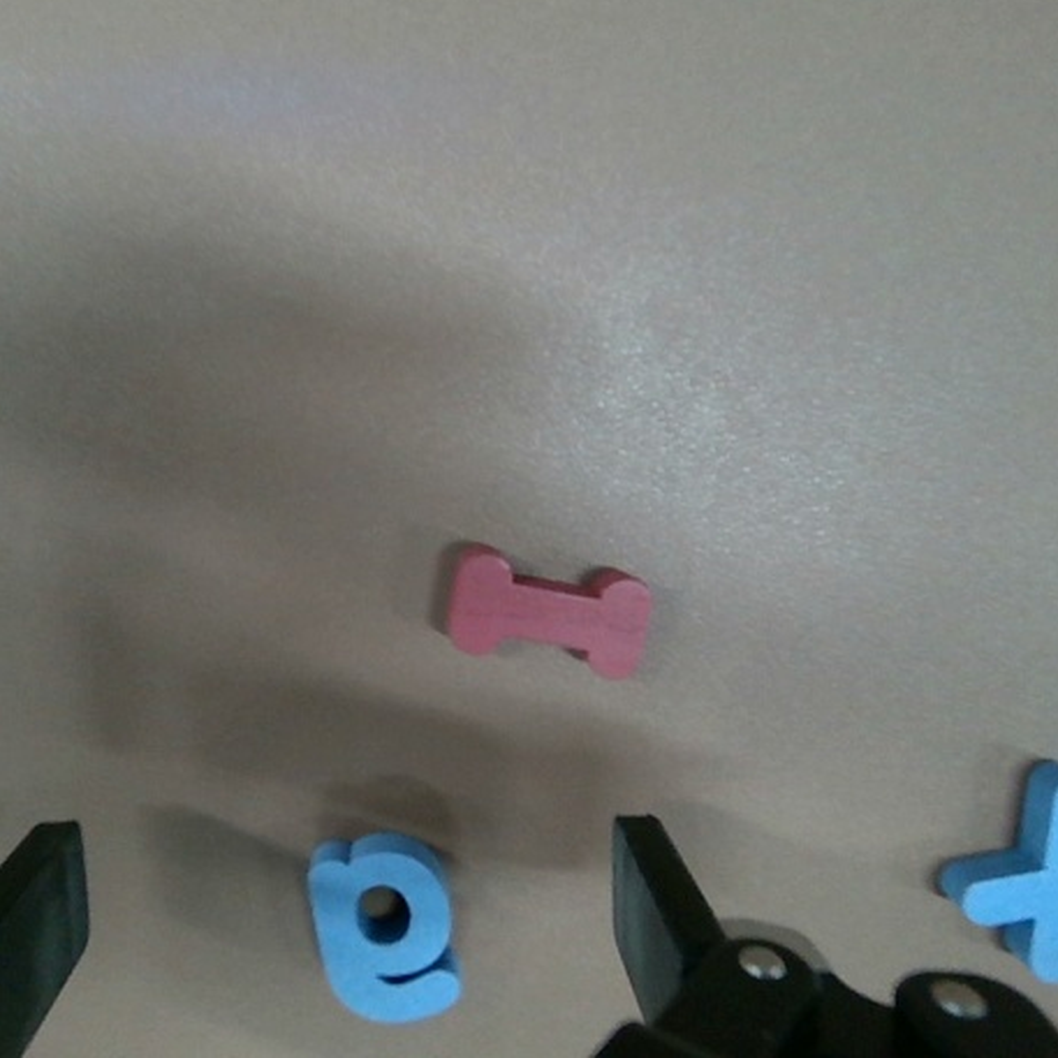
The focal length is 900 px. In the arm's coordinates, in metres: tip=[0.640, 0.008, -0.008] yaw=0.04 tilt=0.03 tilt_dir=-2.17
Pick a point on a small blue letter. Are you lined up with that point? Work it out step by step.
Small blue letter: at (392, 964)
Where the gripper would land: (351, 832)
Offset right in the picture ≈ 0.007 m
Offset up in the picture ≈ -0.020 m
Picture right, in the arm's axes = (cos(yaw), sin(yaw)) = (cos(0.04), sin(0.04)) = (0.999, 0.040)
Picture up, in the arm's axes = (-sin(yaw), cos(yaw)) = (-0.040, 0.999)
Move = offset right × picture right + offset up × picture up = 0.007 × (0.999, 0.040) + (-0.020) × (-0.040, 0.999) = (0.008, -0.020) m
Goal = tip + move = (0.640, 0.008) + (0.008, -0.020) = (0.648, -0.012) m
Length of the move = √(0.008² + (-0.020)²) = 0.022 m
Lined up (within 0.02 m)? 0.022 ≥ 0.02, so no
